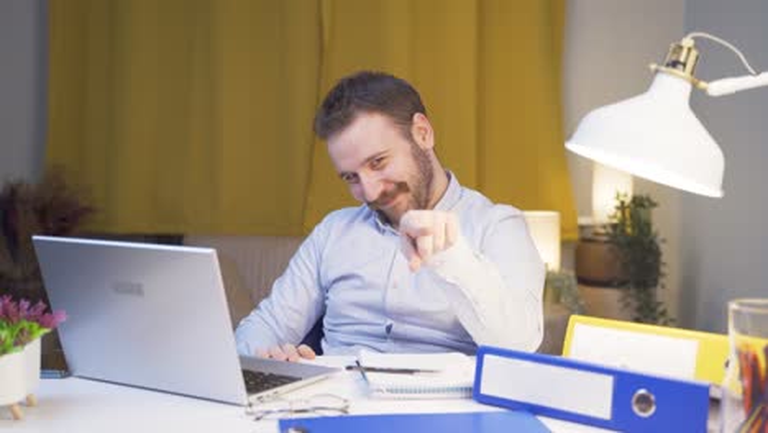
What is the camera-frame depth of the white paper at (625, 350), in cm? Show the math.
Opposite edges: (570, 341), (695, 360)
Real size parallel to the image plane ≈ 18.0 cm
Size in the image = sqrt((695 - 570)^2 + (360 - 341)^2) = 126 px
Focal length ≈ 830 px
Depth = focal length * real size / size in the image = 830 * 18.0 / 126 = 118.6 cm
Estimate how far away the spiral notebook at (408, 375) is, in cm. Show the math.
Opposite edges: (360, 372), (474, 375)
Real size parallel to the image plane ≈ 16.6 cm
Size in the image = sqrt((474 - 360)^2 + (375 - 372)^2) = 114 px
Depth = focal length * real size / size in the image = 830 * 16.6 / 114 = 120.9 cm
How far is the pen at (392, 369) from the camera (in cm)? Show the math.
Opposite edges: (345, 367), (433, 372)
Real size parallel to the image plane ≈ 13.5 cm
Size in the image = sqrt((433 - 345)^2 + (372 - 367)^2) = 88 px
Depth = focal length * real size / size in the image = 830 * 13.5 / 88 = 127.3 cm
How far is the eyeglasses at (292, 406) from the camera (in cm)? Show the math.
Opposite edges: (246, 410), (350, 402)
Real size parallel to the image plane ≈ 14.2 cm
Size in the image = sqrt((350 - 246)^2 + (410 - 402)^2) = 104 px
Depth = focal length * real size / size in the image = 830 * 14.2 / 104 = 113.3 cm
